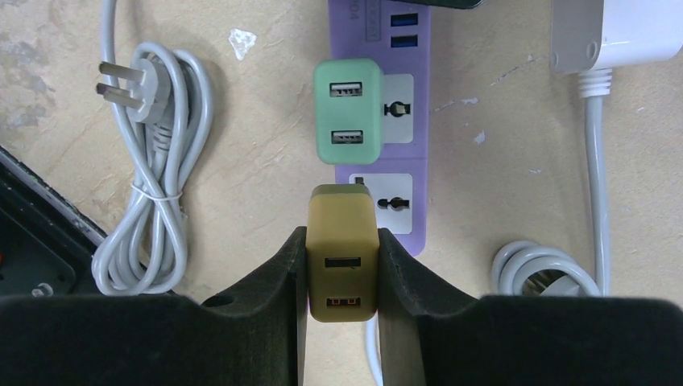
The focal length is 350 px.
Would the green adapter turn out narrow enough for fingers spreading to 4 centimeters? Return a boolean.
true
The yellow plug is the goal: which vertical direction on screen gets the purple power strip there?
down
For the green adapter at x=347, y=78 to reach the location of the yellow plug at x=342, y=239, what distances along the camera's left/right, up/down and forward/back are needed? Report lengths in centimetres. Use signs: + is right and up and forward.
[+0, -6, -2]
